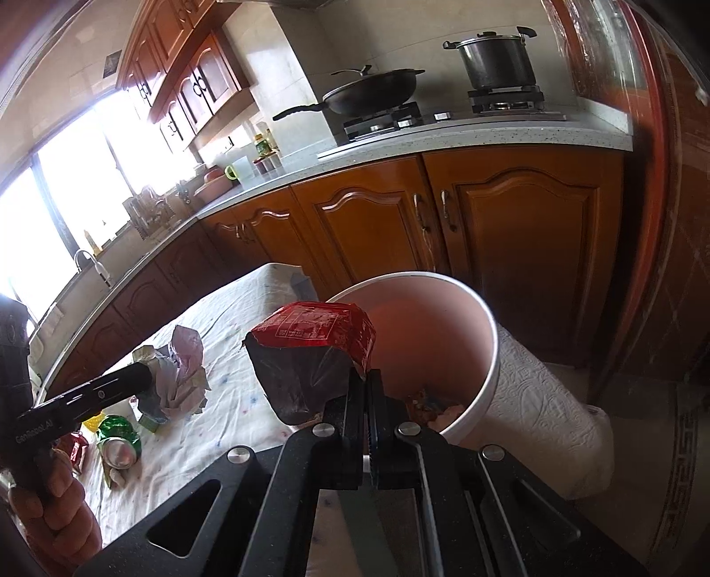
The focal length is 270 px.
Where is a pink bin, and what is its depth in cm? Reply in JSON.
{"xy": [437, 333], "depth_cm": 31.8}
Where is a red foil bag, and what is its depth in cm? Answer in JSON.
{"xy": [304, 351], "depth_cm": 10.9}
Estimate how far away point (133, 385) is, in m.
0.120
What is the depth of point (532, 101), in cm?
44.1
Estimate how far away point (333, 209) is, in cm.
78.8
